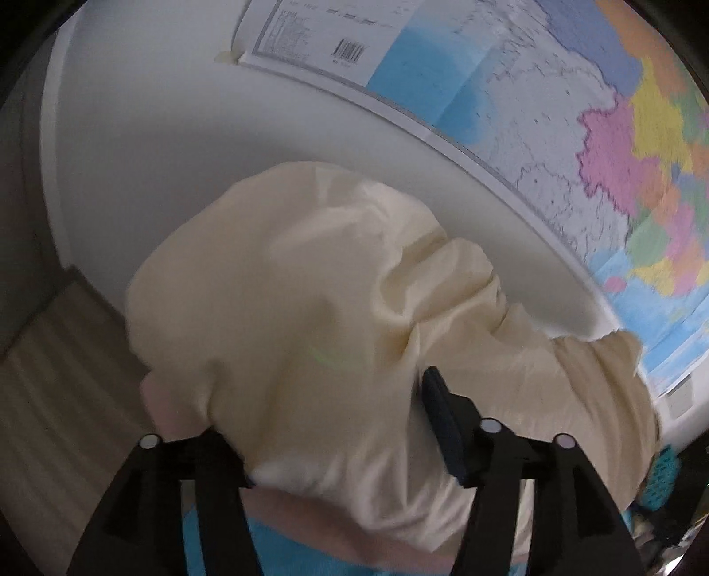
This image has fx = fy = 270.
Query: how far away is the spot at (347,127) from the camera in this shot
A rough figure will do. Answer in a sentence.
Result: In camera coordinates, the spot at (347,127) has a depth of 24 cm.
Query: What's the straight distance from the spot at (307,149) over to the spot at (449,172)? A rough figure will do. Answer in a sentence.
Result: The spot at (449,172) lies at a distance from the spot at (307,149) of about 15 cm.
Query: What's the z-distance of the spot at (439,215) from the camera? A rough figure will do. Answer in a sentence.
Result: The distance from the camera to the spot at (439,215) is 27 cm.
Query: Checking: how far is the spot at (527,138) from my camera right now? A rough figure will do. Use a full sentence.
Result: The distance from the camera to the spot at (527,138) comes out to 19 cm.
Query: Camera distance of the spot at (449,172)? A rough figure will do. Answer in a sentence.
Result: Along the camera's viewing axis, the spot at (449,172) is 24 cm out.
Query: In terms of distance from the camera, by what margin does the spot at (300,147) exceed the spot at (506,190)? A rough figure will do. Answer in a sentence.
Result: From the camera, the spot at (300,147) is more distant than the spot at (506,190) by 4 cm.
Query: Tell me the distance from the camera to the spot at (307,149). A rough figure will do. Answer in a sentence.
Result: In this image, the depth of the spot at (307,149) is roughly 27 cm.
